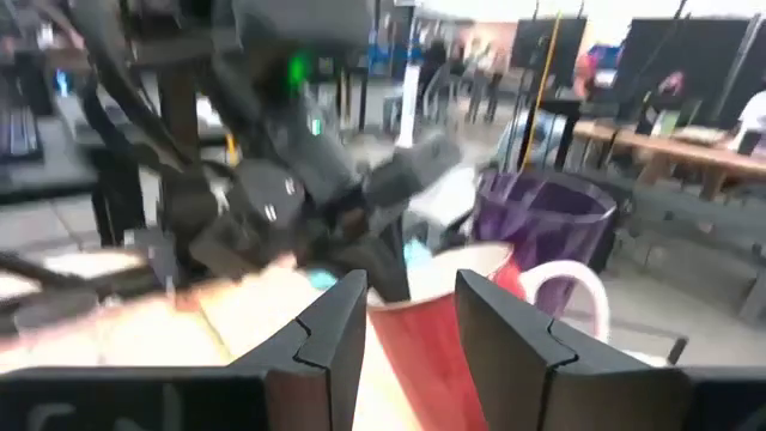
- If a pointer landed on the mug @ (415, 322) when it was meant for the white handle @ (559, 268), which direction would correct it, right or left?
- Right.
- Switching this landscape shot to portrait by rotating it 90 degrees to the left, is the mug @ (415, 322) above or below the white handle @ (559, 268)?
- Below.
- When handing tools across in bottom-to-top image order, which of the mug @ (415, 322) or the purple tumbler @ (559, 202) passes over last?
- The purple tumbler.
